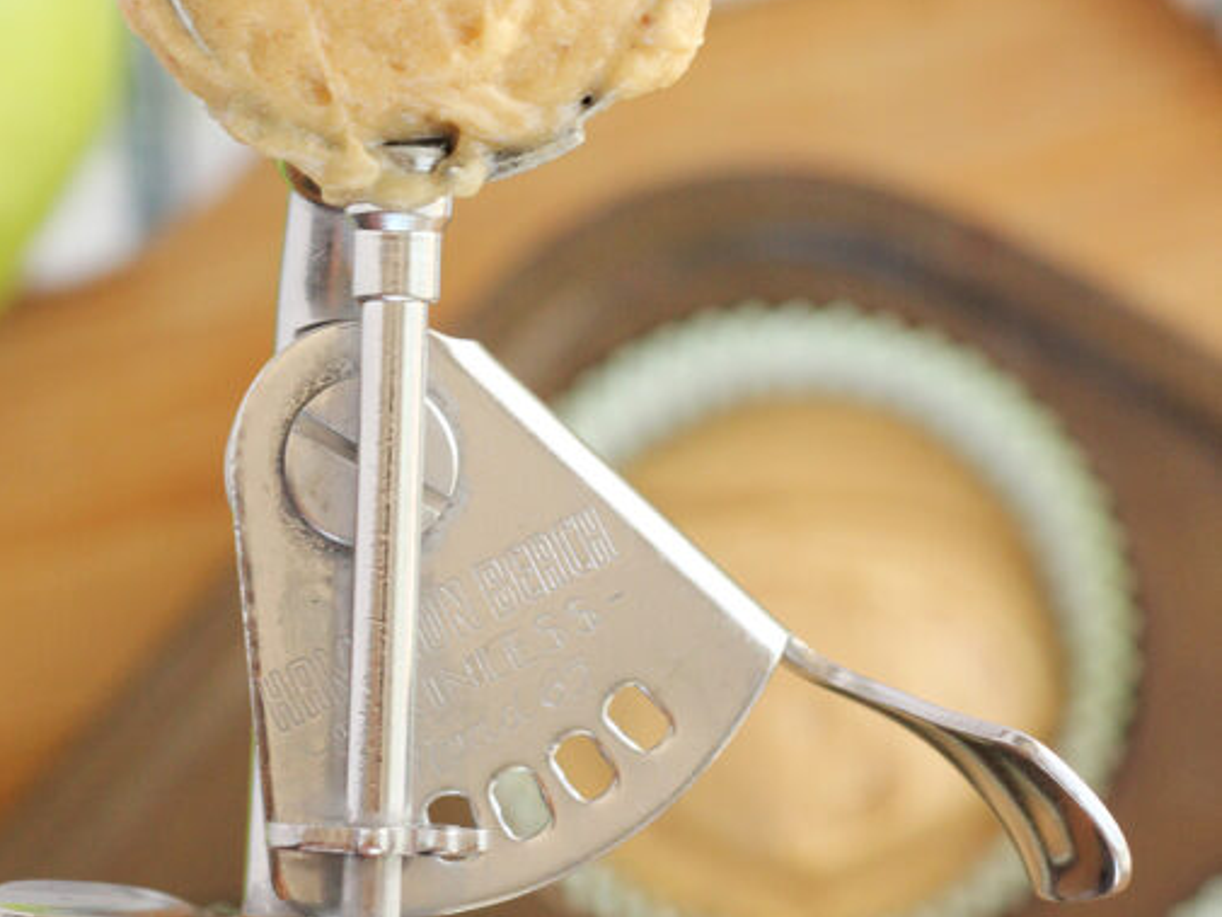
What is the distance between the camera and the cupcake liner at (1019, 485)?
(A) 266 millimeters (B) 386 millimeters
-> B
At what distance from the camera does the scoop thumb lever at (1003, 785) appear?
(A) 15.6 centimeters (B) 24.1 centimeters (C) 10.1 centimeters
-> B
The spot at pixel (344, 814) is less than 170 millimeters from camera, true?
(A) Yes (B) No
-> B
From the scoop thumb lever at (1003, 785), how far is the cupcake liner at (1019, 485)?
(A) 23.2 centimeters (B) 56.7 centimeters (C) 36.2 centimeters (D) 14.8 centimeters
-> D
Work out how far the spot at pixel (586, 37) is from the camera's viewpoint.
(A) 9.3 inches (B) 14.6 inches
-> A
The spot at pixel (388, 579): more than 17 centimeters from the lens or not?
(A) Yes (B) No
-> A
